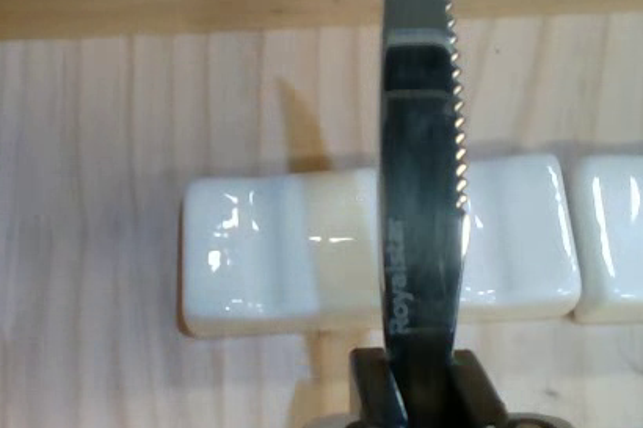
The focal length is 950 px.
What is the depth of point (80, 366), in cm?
27.5
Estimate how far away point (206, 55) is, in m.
0.294
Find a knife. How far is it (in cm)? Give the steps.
Pixel: (424, 165)
Edge pixels: (379, 168), (464, 166)
Size in pixels = √((464 - 379)² + (168 - 166)²) = 85 px
Actual size ≈ 1.4 cm
Distance = focal length · actual size / size in pixels = 950 · 1.4 / 85 = 15.6 cm
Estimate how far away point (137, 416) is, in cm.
27.0
